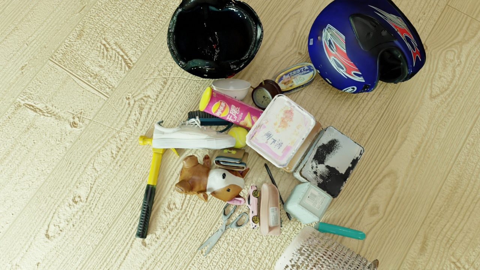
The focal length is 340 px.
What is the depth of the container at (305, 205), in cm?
94.8
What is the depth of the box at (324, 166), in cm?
100.4
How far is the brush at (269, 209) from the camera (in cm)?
96.7
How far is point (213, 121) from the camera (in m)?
1.012
